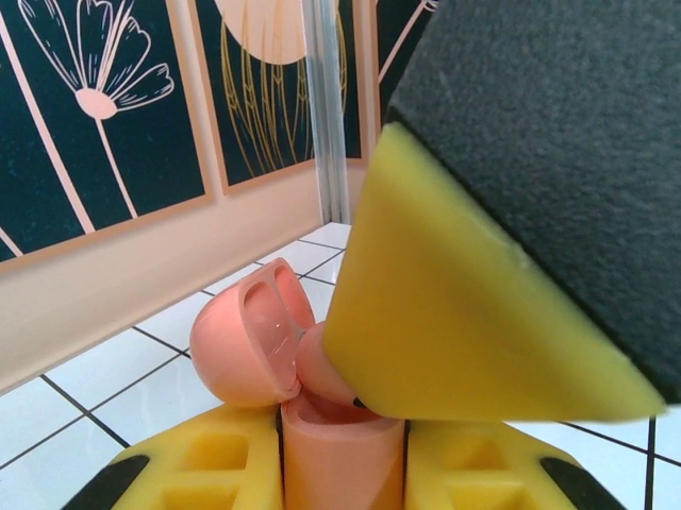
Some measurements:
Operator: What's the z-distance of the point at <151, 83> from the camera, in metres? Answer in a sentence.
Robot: The distance from the camera to the point at <151, 83> is 0.504 metres.
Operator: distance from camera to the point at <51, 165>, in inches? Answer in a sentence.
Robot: Measured from the camera, the point at <51, 165> is 17.1 inches away.
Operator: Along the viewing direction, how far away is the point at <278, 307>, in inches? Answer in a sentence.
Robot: From the lens, the point at <278, 307> is about 3.4 inches away.
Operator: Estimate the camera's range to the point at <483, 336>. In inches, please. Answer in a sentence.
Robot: The point at <483, 336> lies at roughly 1.7 inches from the camera.
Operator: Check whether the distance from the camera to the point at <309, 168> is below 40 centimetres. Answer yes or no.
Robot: No
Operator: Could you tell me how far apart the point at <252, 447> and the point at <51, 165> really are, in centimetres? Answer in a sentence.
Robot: In the real scene, the point at <252, 447> and the point at <51, 165> are separated by 48.4 centimetres, point to point.
